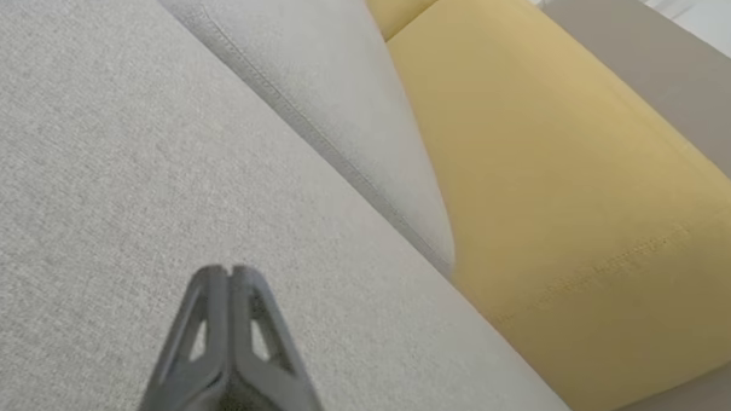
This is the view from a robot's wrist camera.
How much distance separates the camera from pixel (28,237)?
It's 193 mm away.
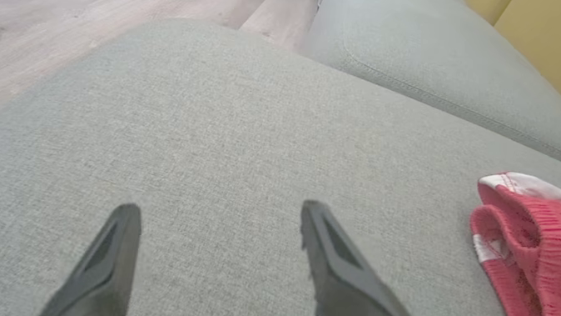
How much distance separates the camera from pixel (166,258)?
It's 209 mm away.
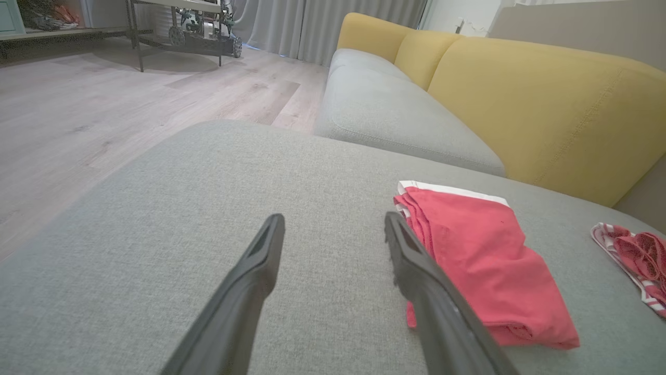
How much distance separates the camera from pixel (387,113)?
It's 772 mm away.
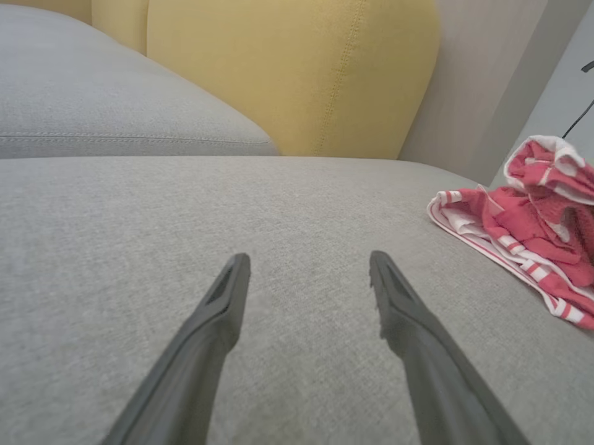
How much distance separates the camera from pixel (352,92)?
It's 566 mm away.
